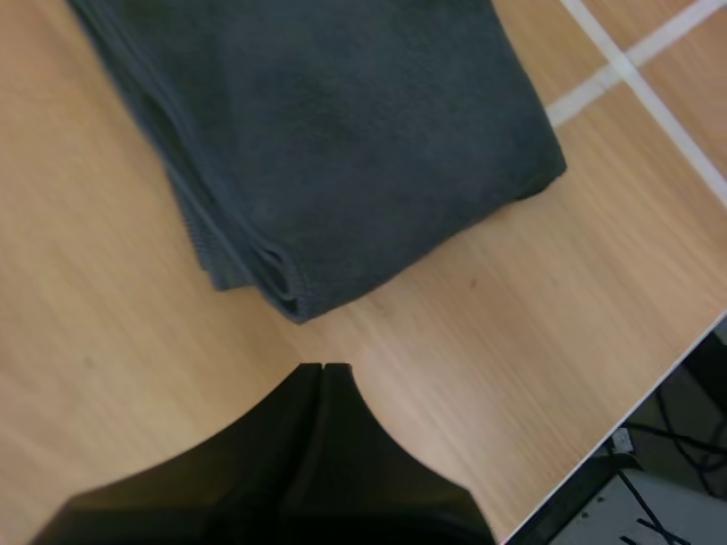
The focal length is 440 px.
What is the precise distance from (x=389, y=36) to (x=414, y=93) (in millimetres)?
30

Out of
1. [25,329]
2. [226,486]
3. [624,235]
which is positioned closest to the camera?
[226,486]

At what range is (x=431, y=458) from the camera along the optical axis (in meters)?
0.203

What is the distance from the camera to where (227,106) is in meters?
0.184

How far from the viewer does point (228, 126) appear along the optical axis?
0.182m

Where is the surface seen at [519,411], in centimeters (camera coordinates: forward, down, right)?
(21.7, 7.0, 7.3)

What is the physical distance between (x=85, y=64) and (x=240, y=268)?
0.121 m

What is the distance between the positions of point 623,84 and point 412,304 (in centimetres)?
19.6

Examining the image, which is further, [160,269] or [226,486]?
[160,269]

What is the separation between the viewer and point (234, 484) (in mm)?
61

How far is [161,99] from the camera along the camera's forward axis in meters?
0.177

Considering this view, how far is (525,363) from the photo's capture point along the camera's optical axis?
0.729ft

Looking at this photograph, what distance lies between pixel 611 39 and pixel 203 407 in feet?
1.024

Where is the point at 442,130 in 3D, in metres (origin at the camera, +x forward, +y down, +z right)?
(0.205, -0.065, 0.033)

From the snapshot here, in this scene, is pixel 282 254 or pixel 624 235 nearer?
pixel 282 254

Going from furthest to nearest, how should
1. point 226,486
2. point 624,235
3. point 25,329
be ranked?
point 624,235, point 25,329, point 226,486

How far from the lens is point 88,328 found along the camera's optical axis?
18.0cm

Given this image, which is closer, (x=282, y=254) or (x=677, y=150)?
(x=282, y=254)

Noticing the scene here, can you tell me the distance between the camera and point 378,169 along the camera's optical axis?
0.638 feet

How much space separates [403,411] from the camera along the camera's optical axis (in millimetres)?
204

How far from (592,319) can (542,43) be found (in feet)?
0.538

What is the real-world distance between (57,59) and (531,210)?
0.238 m

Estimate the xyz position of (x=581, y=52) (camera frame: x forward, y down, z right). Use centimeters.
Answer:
(26.6, -13.2, 12.7)
